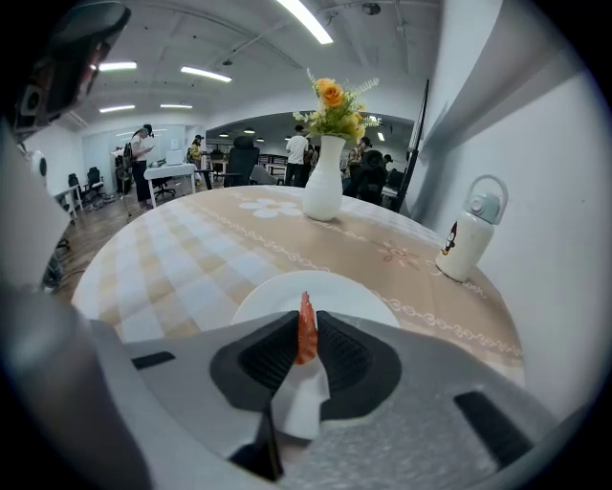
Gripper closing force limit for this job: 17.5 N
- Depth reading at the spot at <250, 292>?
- 0.147 m
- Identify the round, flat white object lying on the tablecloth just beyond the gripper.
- A plate
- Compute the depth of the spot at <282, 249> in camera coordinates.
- 0.230 m
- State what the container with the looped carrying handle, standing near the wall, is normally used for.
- Holding drinks
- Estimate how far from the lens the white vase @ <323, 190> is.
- 0.330 m
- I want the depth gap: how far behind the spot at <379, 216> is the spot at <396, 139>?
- 3.066 m
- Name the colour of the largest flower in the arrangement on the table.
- Orange
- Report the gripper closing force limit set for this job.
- The gripper closing force limit is 17.5 N.
